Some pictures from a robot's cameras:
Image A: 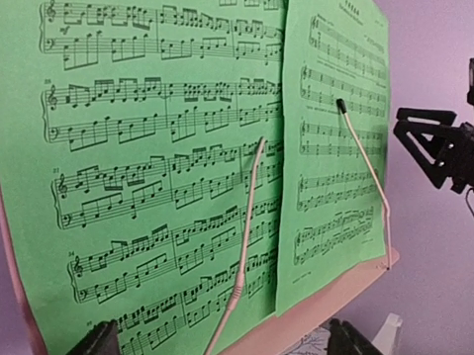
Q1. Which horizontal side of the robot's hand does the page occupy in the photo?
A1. Left.

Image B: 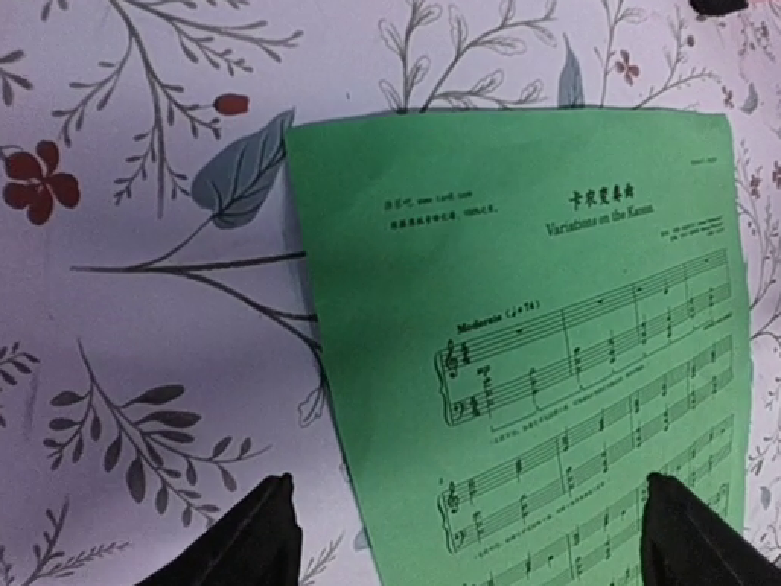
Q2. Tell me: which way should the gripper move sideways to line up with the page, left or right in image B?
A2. Right.

